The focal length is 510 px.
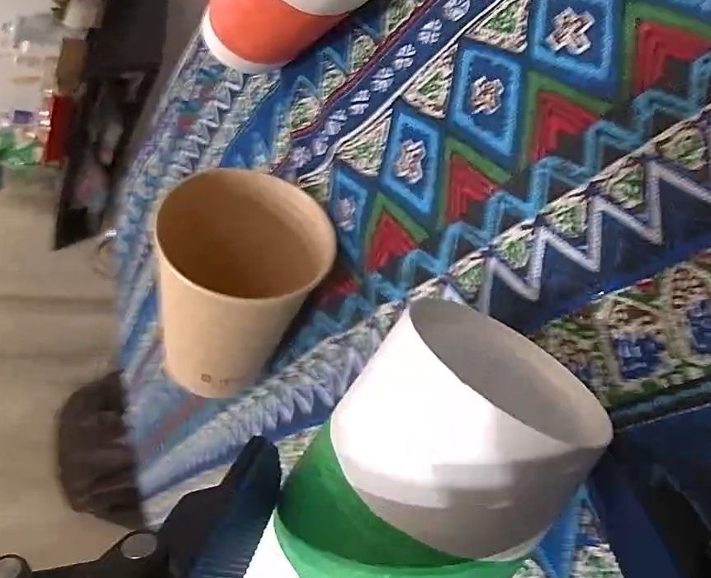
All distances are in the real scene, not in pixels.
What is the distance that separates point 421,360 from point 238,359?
0.125 m

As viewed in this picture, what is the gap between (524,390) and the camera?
0.095m

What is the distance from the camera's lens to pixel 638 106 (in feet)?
0.345

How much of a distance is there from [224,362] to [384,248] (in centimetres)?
8.0

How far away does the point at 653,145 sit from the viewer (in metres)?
0.102

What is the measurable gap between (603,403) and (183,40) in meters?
1.237

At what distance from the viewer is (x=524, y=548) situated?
0.091 metres

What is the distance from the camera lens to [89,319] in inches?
46.53

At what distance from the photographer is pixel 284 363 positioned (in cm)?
23.2

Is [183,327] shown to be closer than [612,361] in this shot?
No

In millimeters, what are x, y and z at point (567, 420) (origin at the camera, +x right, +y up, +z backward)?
(41, -26, -91)

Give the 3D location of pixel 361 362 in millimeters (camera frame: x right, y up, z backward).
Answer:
(2, -27, -186)

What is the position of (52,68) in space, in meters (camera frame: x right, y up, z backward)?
(-0.740, 0.523, -0.975)

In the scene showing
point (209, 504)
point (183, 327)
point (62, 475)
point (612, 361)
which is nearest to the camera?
point (209, 504)

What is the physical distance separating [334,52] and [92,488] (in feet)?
3.782

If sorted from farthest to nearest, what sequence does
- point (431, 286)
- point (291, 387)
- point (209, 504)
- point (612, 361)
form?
point (291, 387) > point (431, 286) > point (612, 361) > point (209, 504)

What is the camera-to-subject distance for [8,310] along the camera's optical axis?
3.452 feet

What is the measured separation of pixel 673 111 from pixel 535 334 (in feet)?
0.225

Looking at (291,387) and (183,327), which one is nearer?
(183,327)

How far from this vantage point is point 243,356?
0.200 meters

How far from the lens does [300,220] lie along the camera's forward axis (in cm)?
20.8

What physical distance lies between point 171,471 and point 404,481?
1.203 ft

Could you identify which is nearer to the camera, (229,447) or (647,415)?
(647,415)
